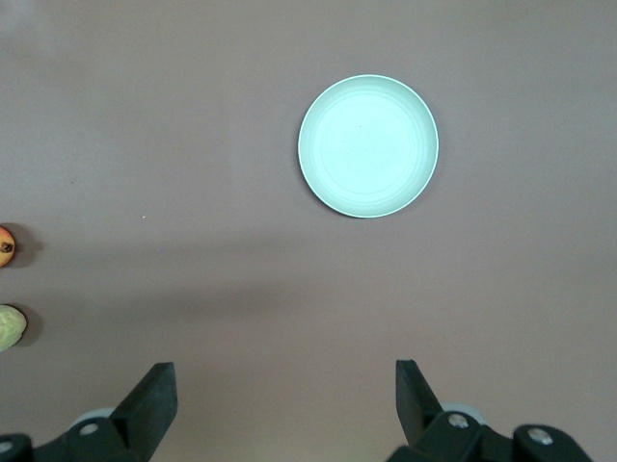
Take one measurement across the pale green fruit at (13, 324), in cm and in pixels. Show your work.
Physical span ~ 6.2 cm
Edges: (13, 307), (13, 345)
Span in the image = 345 - 307 = 38 px
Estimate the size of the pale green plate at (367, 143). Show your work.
Physical span ~ 22.7 cm
Edges: (368, 75), (368, 217)
Span in the image = 217 - 75 = 142 px
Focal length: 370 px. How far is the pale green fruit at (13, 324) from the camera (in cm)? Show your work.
Depth = focal length * physical span / span in the image = 370 * 6.2 / 38 = 60.4 cm
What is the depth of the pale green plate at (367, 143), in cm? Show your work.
Depth = focal length * physical span / span in the image = 370 * 22.7 / 142 = 59.1 cm
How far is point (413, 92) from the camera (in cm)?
59.5
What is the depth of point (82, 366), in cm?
65.9
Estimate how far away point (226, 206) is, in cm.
62.8
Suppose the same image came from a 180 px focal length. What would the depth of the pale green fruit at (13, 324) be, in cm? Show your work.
Depth = focal length * physical span / span in the image = 180 * 6.2 / 38 = 29.4 cm
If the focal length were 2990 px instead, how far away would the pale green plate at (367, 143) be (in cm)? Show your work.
Depth = focal length * physical span / span in the image = 2990 * 22.7 / 142 = 478.0 cm
